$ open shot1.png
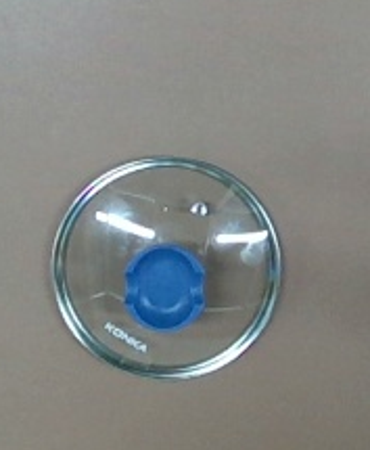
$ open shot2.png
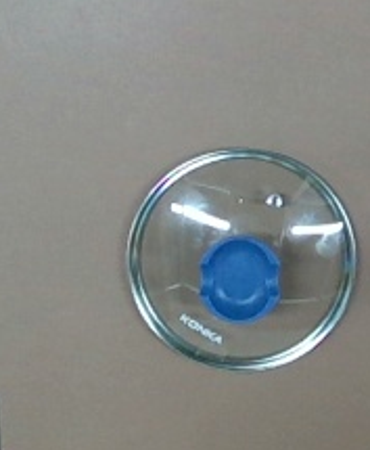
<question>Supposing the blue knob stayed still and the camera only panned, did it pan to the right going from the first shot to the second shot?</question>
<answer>No.</answer>
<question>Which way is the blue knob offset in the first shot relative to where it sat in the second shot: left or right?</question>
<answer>Left.</answer>
